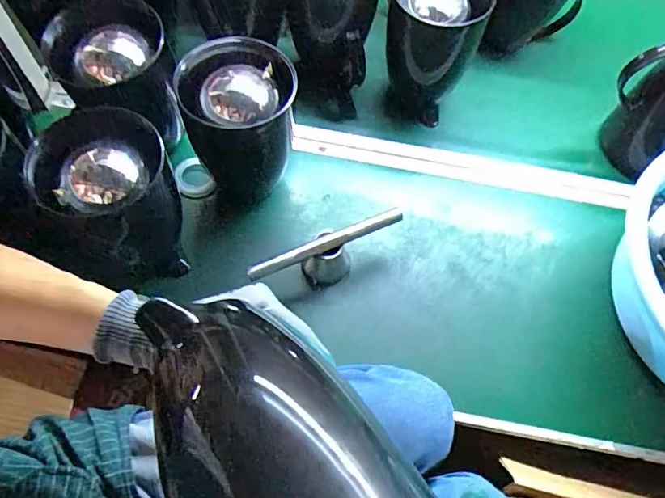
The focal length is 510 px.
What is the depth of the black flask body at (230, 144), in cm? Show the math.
Edge pixels: (235, 36), (235, 206)
Real size ≈ 20.6 cm
Apparent size = 206 - 36 = 170 px
Depth = focal length × real size / apparent size = 510 × 20.6 / 170 = 61.8 cm
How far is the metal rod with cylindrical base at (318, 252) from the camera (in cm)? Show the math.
Edge pixels: (252, 281), (401, 211)
Real size ≈ 19.8 cm
Apparent size = √((401 - 252)² + (281 - 211)²) = 165 px
Depth = focal length × real size / apparent size = 510 × 19.8 / 165 = 61.2 cm
